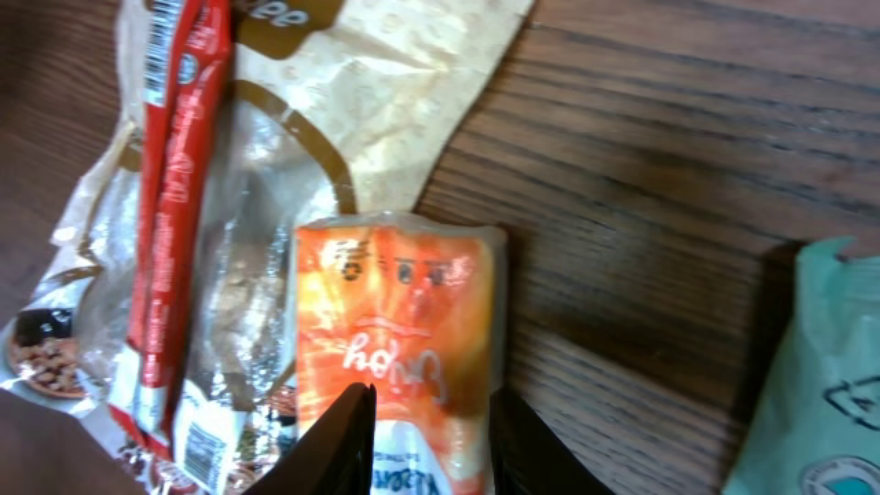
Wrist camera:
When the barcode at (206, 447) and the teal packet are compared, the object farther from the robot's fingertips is the barcode.
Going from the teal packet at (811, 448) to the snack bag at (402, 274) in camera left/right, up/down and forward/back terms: 0.074 meters left, 0.029 meters up and 0.025 meters forward.
